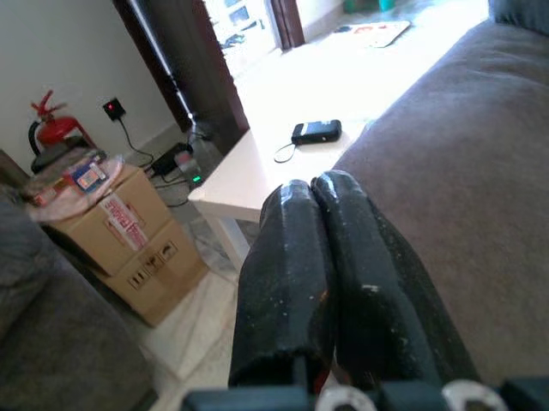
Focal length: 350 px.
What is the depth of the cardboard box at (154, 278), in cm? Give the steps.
Real size ~ 23.1 cm
Edge pixels: (125, 301), (195, 248)
Apparent size = sqrt((195 - 125)**2 + (301 - 248)**2) = 88 px
Depth = focal length * real size / apparent size = 350 * 23.1 / 88 = 91.9 cm
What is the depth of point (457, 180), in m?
0.336
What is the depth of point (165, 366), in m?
0.897
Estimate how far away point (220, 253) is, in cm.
113.2
